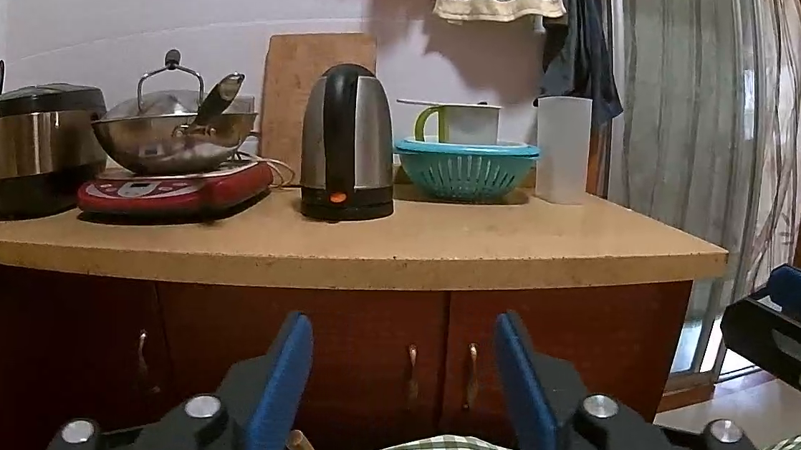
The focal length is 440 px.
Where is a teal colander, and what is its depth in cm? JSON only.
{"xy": [449, 172], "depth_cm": 77.9}
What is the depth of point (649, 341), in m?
0.546
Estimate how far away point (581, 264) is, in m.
0.492
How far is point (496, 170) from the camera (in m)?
0.771
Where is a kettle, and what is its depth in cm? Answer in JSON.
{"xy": [346, 136], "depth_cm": 61.2}
